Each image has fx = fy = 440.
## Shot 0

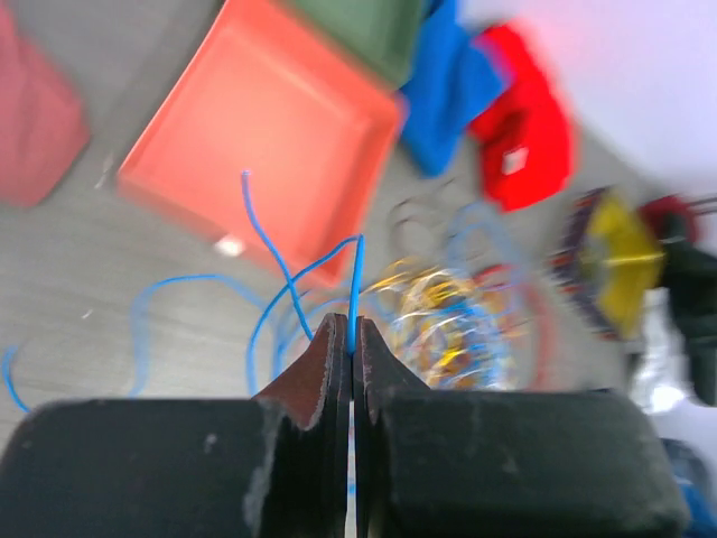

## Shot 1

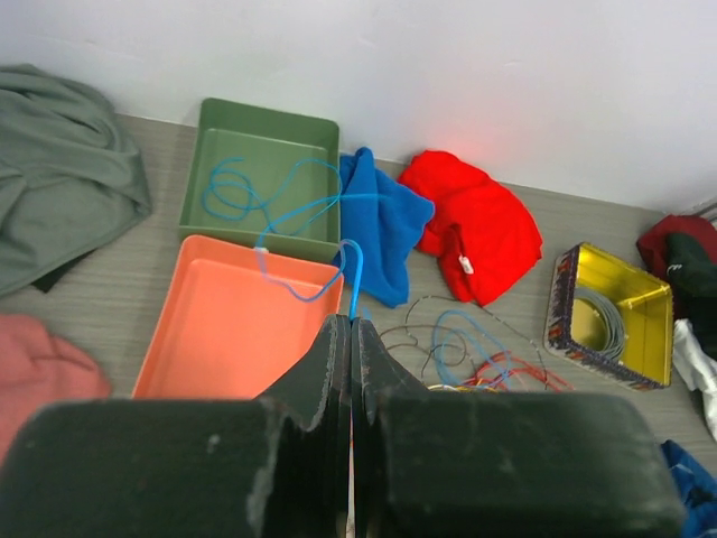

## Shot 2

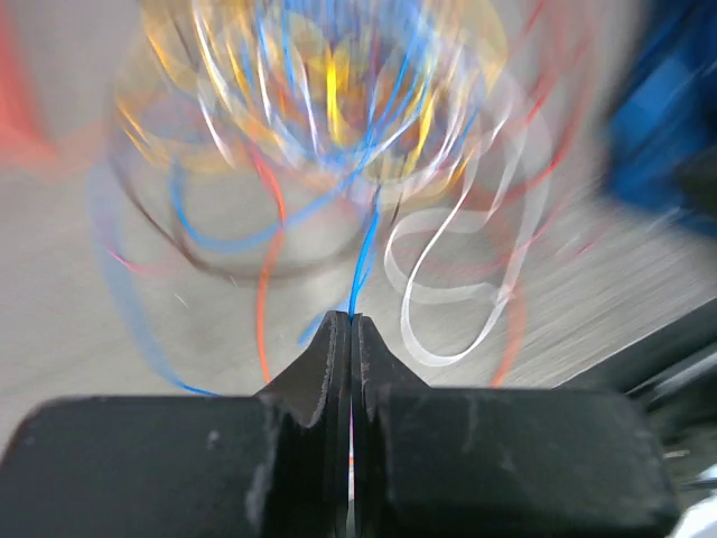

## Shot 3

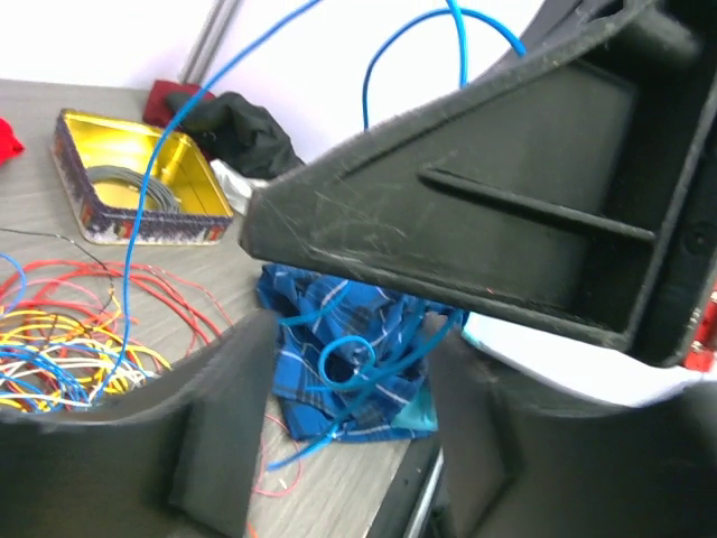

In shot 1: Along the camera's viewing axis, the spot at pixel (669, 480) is 3.1 centimeters out.
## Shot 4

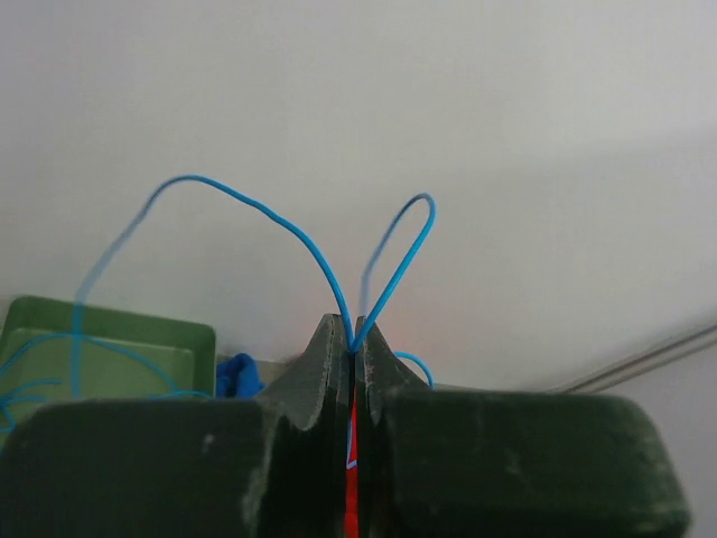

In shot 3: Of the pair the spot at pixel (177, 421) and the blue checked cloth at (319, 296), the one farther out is the blue checked cloth at (319, 296).
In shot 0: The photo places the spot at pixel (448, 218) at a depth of 53.3 centimeters.
